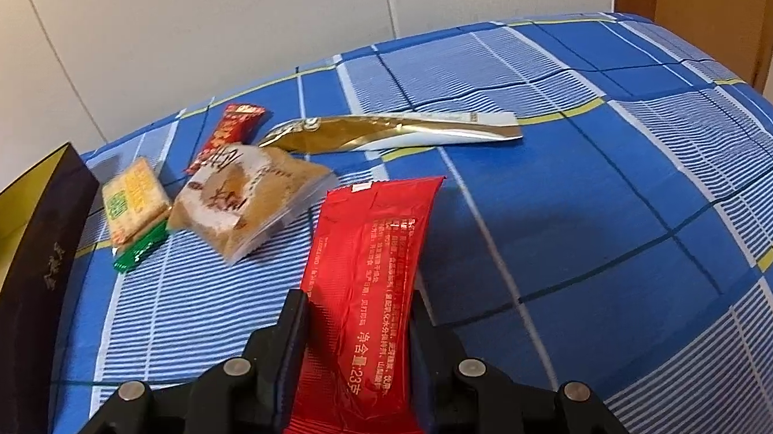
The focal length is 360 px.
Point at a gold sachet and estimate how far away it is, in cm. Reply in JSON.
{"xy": [395, 132], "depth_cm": 20.6}
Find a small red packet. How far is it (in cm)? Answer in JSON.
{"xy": [227, 132], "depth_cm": 24.3}
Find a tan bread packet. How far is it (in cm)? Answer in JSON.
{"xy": [245, 201], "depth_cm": 17.8}
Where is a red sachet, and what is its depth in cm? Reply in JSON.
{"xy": [367, 294], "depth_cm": 10.8}
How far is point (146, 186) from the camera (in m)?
0.22
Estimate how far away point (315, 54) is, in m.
0.38
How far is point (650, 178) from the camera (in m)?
0.15
